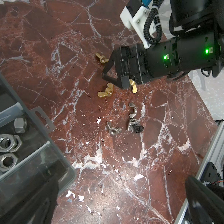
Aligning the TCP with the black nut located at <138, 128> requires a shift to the right.
